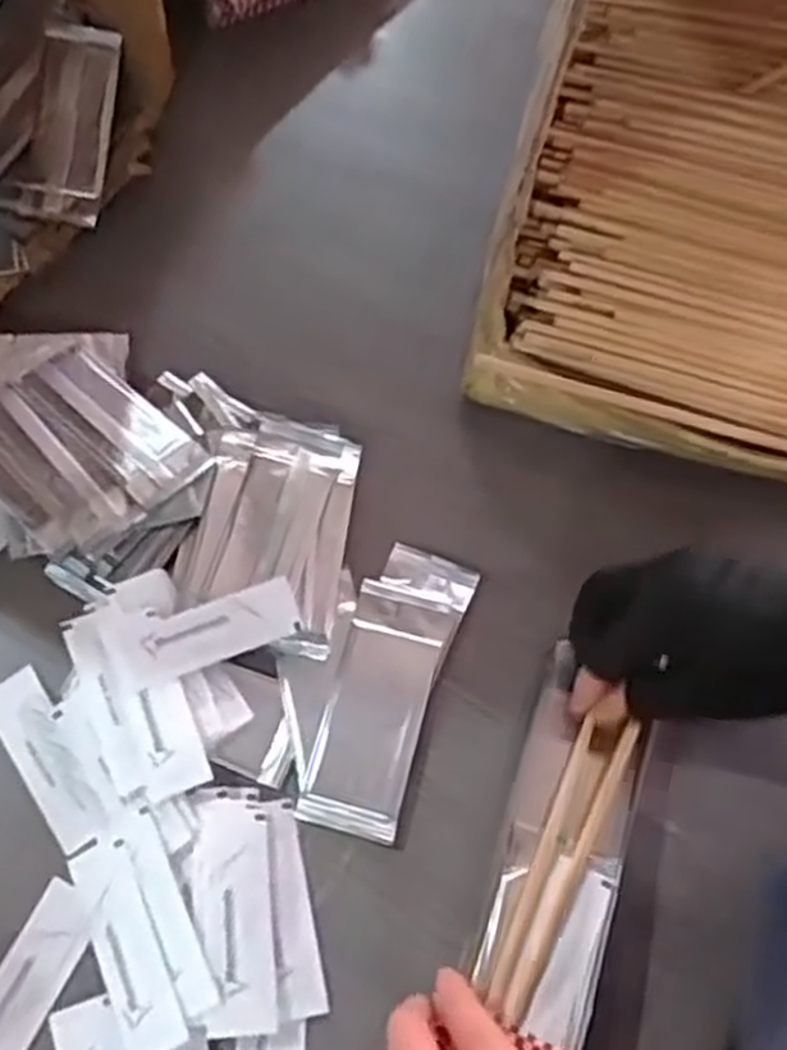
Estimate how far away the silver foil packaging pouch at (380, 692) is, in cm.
47.5
